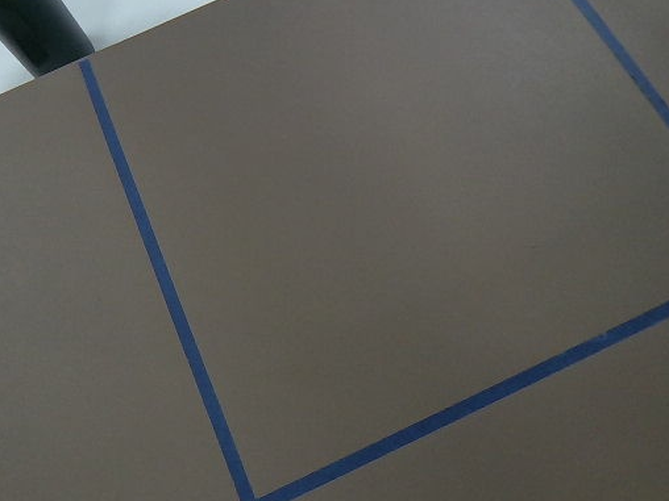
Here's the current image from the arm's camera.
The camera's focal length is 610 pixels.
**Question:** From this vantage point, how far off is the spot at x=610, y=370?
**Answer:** 42.1 centimetres

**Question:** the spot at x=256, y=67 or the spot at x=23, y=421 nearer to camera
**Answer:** The spot at x=23, y=421

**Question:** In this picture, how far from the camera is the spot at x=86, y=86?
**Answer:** 51.7 centimetres

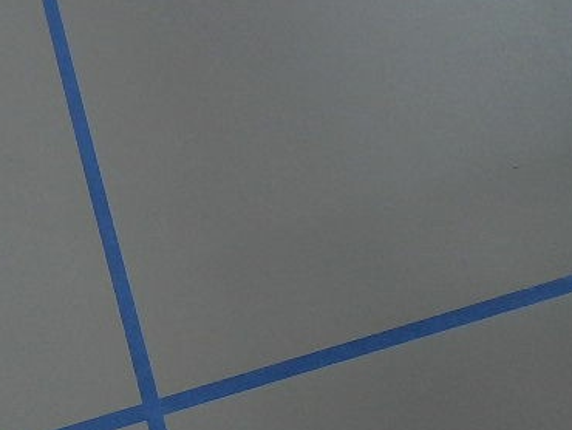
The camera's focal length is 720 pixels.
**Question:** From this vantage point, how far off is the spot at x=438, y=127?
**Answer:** 47.7 centimetres

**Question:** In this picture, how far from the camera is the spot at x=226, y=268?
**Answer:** 44.1 centimetres

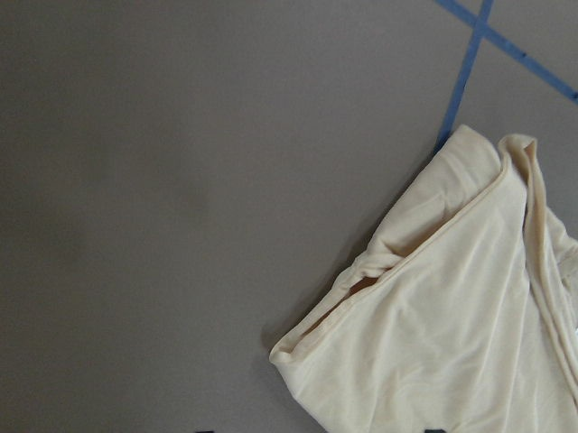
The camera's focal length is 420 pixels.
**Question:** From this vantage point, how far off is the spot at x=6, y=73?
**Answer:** 19.9 centimetres

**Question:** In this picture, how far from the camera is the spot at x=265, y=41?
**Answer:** 24.7 centimetres

